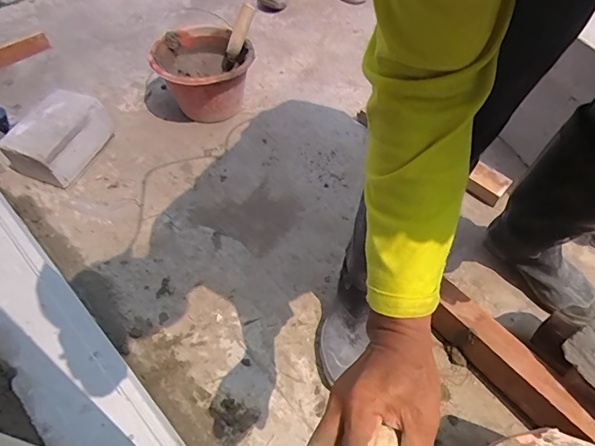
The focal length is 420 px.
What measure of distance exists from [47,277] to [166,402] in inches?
10.71

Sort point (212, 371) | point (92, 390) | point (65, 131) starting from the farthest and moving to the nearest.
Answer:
point (65, 131) > point (212, 371) > point (92, 390)

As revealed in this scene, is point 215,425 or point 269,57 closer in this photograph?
point 215,425

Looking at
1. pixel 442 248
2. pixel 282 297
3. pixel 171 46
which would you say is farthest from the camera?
pixel 171 46

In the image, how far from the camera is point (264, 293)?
78.4 cm

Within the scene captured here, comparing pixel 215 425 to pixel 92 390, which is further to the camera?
pixel 215 425

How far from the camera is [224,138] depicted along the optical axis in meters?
1.03

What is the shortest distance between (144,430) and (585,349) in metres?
0.57

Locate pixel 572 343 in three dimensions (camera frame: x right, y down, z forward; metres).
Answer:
(0.381, 0.167, 0.584)

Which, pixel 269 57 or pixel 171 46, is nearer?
pixel 171 46

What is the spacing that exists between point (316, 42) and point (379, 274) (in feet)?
3.69

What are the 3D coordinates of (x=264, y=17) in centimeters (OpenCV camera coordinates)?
(-10.6, -65.3, 133.0)

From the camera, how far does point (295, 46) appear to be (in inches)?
50.04

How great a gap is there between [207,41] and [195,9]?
433mm

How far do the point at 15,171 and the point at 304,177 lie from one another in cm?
71.2

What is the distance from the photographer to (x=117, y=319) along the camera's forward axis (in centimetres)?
76.0

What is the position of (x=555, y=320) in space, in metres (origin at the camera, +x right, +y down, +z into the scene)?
(0.410, 0.155, 0.670)

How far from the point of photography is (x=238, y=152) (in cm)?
101.1

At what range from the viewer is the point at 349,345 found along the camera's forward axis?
0.67 m

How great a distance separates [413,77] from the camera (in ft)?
0.98

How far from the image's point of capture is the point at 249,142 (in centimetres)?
102.6

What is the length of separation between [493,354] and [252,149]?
667 millimetres

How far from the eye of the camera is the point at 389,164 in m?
0.33
